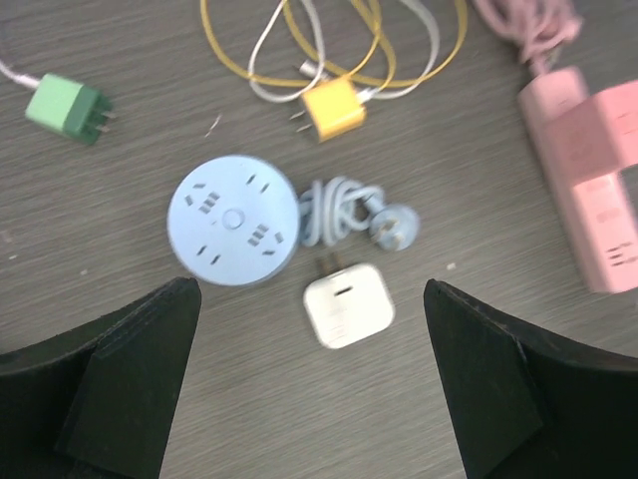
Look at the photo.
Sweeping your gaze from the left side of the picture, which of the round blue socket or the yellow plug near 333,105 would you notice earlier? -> The round blue socket
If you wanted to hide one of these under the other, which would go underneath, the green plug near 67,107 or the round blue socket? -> The green plug
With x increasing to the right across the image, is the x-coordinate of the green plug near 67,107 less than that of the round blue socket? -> Yes
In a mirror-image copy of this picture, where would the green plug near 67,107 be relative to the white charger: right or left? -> Right
